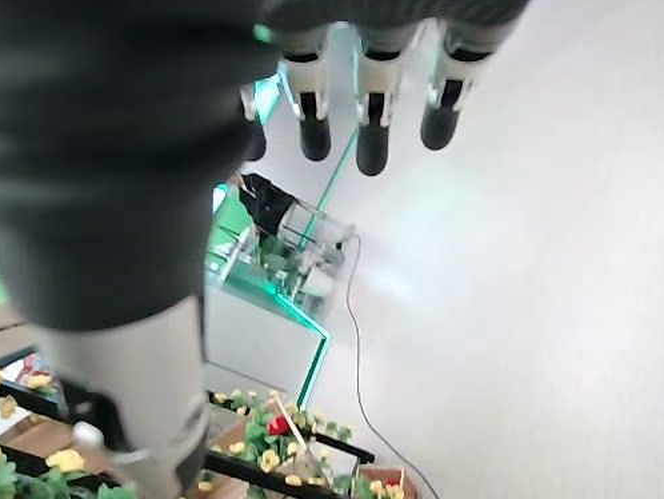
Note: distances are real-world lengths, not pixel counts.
Estimate the distance that separates the point at 103,352 and the point at 544,252. No need to be exact. -> ~1236 mm.
depth of the point at 467,336 relative to the point at 624,420, how much more
No need to be exact. -> ~496 mm.
If you stretched a string from the point at 624,420 straight to the point at 467,336, how long would it be? No need to be exact. -> ~513 mm.
Along the viewing direction, how far away is the point at 656,124? No need to be exact. -> ~1011 mm.
What distance separates the point at 127,379 from the camera? No need to be exact. -> ~68 mm.
